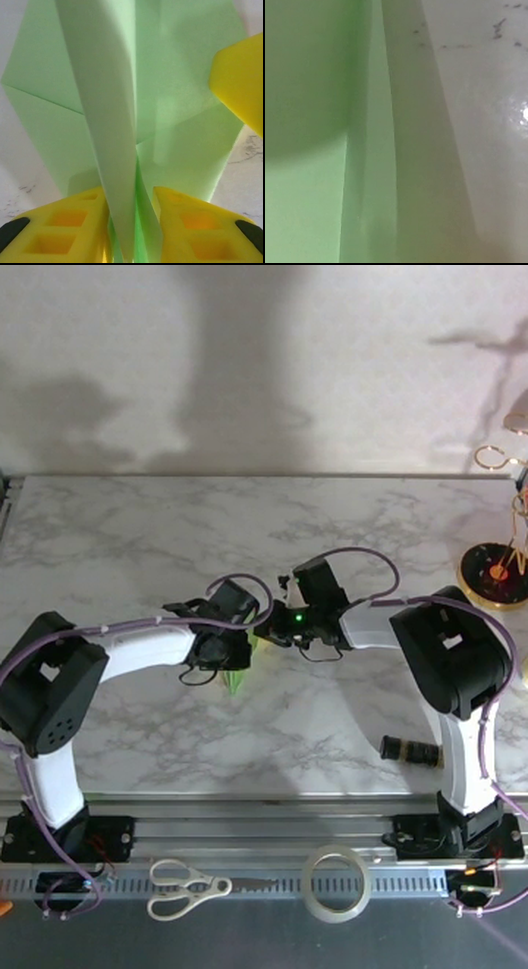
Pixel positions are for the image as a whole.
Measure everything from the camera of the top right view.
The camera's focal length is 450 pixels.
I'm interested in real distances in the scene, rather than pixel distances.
dist point x=312, y=77 to point x=452, y=123?
Answer:
38 millimetres
dist point x=393, y=139 to point x=433, y=160?
Answer:
12 millimetres
dist point x=274, y=82 to point x=398, y=74?
Answer:
31 millimetres
In this photo, does point x=312, y=77 lie less than 200 millimetres from the point the shot was taken from? (yes/no)
Answer:
yes
distance camera point x=396, y=83
Answer:
98 millimetres
How far into the scene is point x=433, y=160, counting from the camera?
Answer:
91 millimetres
Point x=274, y=82 and point x=452, y=123: which of them is farther from the lens?
Answer:
point x=274, y=82
Estimate the camera's range to point x=393, y=139.
Answer:
98 millimetres
